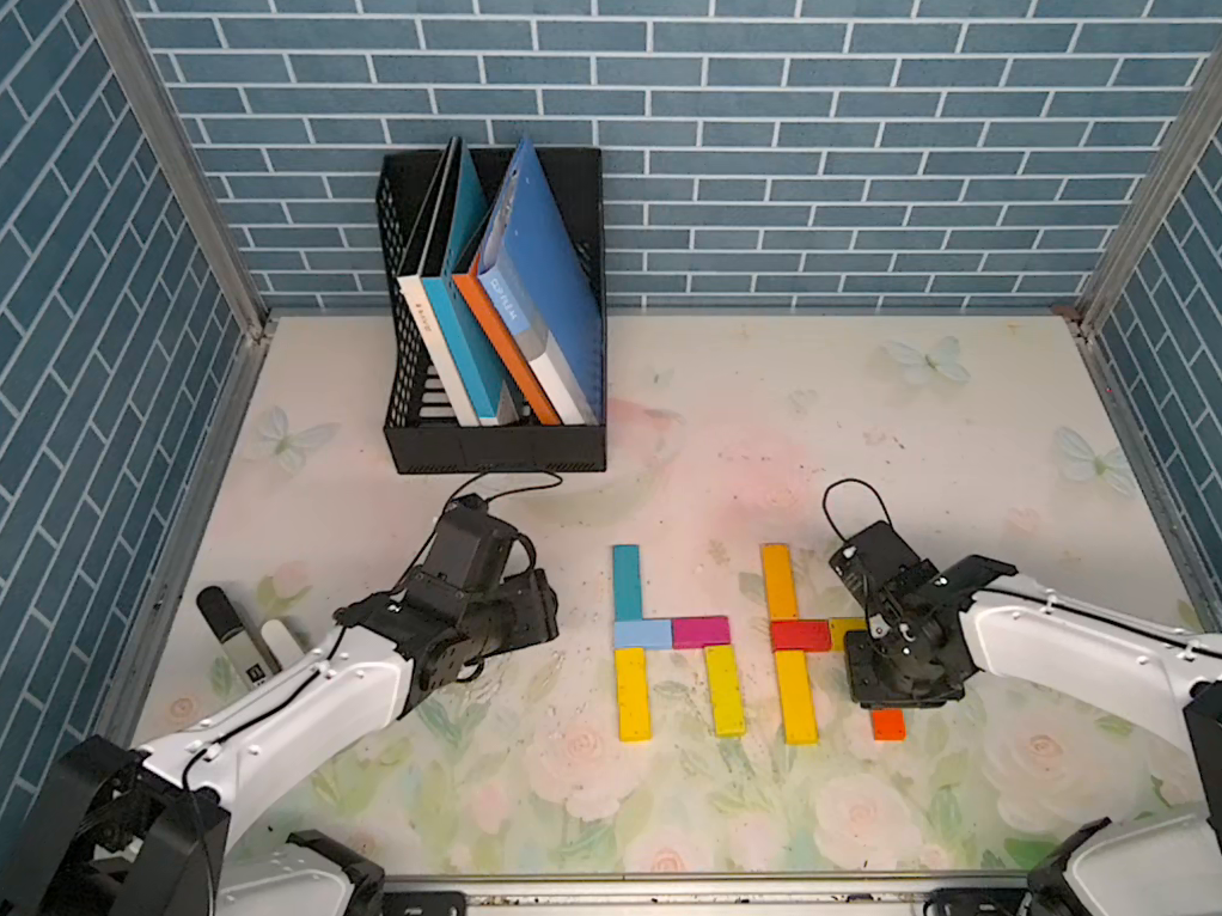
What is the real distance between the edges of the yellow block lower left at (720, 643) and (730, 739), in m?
0.094
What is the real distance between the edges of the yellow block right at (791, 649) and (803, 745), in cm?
9.3
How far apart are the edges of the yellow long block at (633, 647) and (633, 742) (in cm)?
9.1
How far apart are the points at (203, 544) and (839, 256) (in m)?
0.874
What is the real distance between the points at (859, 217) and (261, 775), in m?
0.943
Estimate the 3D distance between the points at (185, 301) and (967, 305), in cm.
106.3
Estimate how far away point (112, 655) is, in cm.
95.7
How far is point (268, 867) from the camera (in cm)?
59.1
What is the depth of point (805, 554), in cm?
99.5
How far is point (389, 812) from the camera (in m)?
0.826
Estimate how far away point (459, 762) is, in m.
0.853
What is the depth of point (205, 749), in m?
0.471
